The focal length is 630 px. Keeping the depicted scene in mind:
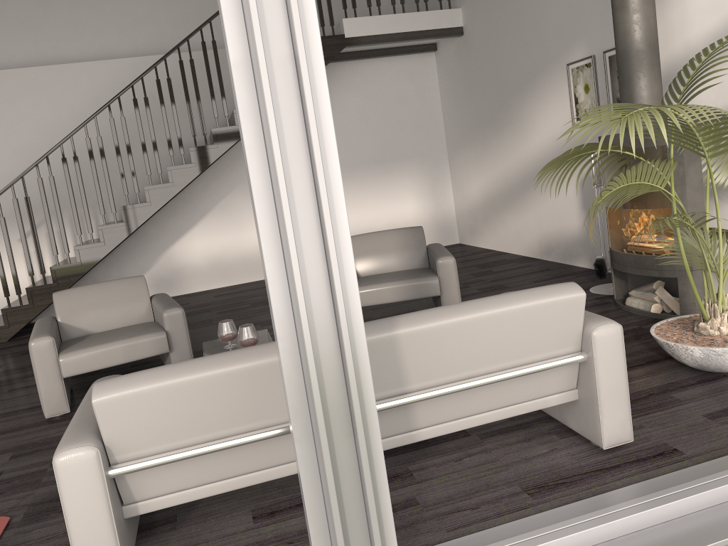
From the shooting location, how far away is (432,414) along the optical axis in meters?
2.41

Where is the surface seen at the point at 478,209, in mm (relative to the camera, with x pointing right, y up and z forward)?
(1493, 510, 8193)

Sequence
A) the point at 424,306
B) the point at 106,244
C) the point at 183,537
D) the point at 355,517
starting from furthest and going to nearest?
the point at 106,244, the point at 424,306, the point at 183,537, the point at 355,517

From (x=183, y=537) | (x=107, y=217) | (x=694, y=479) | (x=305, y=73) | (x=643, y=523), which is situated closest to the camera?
(x=305, y=73)

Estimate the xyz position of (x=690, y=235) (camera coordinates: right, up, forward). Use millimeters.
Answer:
(1633, 65, 3150)

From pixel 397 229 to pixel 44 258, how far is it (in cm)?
477

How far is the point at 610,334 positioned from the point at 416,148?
6.53 metres

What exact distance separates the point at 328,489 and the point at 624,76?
11.6 feet

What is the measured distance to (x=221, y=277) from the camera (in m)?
8.21

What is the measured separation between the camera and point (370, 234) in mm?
5314

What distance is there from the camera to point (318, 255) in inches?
64.5

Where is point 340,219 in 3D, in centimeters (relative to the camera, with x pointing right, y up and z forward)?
(-6, 8, 165)

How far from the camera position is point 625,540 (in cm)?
194

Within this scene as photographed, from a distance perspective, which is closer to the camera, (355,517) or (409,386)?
(355,517)

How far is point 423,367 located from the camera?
2.32 meters

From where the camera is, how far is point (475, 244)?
8.48 metres

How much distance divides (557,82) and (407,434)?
459 cm

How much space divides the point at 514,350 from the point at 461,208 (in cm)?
645

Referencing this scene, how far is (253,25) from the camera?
59.0 inches

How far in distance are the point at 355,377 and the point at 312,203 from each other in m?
0.47

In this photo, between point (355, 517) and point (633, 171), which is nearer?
point (355, 517)

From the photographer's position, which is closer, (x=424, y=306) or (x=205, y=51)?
(x=424, y=306)

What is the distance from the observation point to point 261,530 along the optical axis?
2343mm
